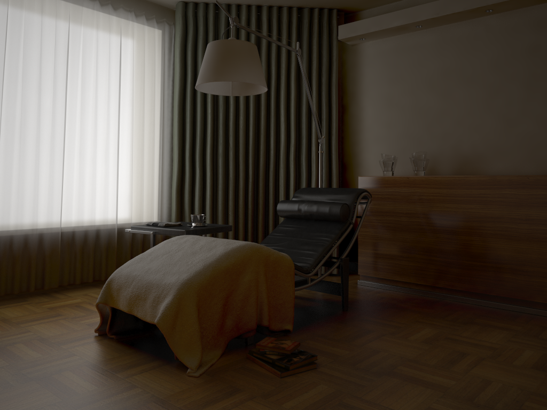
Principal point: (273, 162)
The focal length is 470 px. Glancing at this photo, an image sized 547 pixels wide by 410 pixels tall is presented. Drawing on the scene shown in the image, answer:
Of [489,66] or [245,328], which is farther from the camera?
[489,66]

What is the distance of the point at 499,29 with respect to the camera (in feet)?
12.0

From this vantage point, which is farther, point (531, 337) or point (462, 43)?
point (462, 43)

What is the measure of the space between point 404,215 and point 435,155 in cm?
66

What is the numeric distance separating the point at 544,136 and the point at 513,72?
54 centimetres

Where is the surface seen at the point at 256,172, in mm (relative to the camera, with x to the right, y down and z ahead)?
(-162, 90, 4394)

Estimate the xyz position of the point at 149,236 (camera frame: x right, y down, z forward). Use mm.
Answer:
(-1080, 648, 4121)

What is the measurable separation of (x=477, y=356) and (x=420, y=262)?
1.28 metres

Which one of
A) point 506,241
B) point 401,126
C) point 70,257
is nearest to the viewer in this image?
point 506,241

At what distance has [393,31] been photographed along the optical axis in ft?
13.5

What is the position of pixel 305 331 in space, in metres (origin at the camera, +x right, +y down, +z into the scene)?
(0.18, 0.94, 2.64)

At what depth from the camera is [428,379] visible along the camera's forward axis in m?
2.00

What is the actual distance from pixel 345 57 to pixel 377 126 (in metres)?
0.78

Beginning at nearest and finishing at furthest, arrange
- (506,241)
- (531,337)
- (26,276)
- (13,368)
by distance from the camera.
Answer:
(13,368) < (531,337) < (506,241) < (26,276)

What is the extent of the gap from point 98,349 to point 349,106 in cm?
309

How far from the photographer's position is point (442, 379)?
78.8 inches

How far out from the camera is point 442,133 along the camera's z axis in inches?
154

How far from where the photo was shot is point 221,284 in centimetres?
228

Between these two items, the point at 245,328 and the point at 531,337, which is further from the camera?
the point at 531,337

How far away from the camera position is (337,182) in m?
4.32

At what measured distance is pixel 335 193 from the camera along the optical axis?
133 inches

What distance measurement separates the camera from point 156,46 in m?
4.26

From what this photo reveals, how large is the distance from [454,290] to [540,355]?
43.0 inches
